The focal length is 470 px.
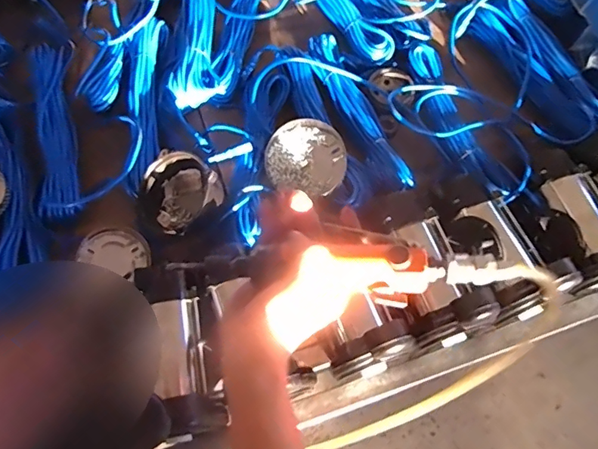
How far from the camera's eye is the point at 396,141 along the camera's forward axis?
901 mm

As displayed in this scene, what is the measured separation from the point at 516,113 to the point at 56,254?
2.801ft

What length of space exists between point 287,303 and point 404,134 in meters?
0.617

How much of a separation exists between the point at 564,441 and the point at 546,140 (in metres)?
1.191

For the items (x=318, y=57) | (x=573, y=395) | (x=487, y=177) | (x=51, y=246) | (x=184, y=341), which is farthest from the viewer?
(x=573, y=395)

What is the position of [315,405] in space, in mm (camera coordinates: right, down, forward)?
(24, 267, 702)

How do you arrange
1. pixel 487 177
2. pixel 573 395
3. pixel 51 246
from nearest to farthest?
pixel 51 246 < pixel 487 177 < pixel 573 395

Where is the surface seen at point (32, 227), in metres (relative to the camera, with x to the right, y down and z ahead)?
(-0.426, 0.005, 0.741)

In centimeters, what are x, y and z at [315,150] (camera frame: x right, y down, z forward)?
(2.7, -12.8, 81.8)

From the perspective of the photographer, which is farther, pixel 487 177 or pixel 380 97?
pixel 380 97

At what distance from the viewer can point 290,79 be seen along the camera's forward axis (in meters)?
0.883

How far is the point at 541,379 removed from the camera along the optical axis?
1635mm

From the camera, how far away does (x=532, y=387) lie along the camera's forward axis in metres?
1.535

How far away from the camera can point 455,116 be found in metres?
0.892

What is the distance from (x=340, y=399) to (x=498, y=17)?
83.2cm

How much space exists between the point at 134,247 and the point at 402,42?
64.7 cm

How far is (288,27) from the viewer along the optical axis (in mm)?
1036

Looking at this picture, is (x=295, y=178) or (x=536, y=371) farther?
(x=536, y=371)

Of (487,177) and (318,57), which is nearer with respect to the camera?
(487,177)

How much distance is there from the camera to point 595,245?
2.447ft

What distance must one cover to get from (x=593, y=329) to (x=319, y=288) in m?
1.641

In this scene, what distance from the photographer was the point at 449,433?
154.0 centimetres

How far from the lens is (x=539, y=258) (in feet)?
2.490
